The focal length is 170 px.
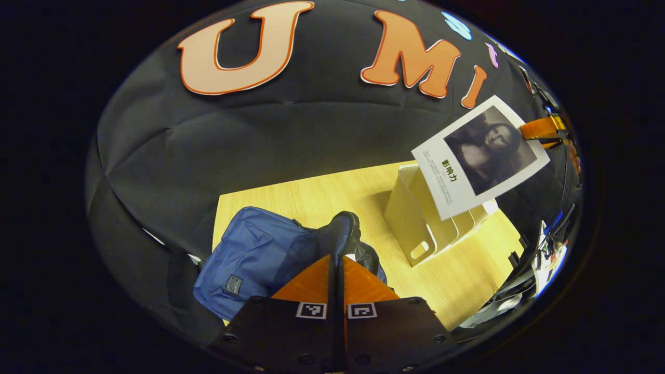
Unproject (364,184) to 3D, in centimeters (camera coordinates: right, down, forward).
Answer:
(12.7, -3.0, 62.0)

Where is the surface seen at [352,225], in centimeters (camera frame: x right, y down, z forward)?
(2.2, 4.1, 16.8)

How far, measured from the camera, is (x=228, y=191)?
0.535 metres

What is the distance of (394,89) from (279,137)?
372mm

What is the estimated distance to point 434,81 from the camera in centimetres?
34.7

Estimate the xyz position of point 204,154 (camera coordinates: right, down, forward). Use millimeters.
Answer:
(-369, -122, 371)

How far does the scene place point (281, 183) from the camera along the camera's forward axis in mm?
599

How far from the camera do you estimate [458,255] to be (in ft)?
1.322

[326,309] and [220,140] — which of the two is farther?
[220,140]

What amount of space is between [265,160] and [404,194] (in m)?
0.418

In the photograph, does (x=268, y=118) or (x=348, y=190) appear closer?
(x=268, y=118)

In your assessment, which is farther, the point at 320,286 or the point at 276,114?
the point at 276,114

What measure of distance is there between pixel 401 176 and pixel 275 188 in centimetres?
43.0

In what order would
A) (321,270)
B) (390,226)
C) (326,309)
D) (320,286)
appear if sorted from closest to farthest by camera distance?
1. (326,309)
2. (320,286)
3. (321,270)
4. (390,226)

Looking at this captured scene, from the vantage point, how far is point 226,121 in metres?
0.327

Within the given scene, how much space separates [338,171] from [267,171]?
269mm

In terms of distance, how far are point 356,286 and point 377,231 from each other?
425mm

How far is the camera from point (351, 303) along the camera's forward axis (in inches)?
2.82

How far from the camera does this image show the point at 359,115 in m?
0.433

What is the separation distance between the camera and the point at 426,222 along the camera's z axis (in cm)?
32.2

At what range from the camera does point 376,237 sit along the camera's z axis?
0.478 metres

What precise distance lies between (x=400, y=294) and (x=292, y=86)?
66.0 cm

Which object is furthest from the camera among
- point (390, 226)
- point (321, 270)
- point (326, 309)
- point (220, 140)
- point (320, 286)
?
point (390, 226)
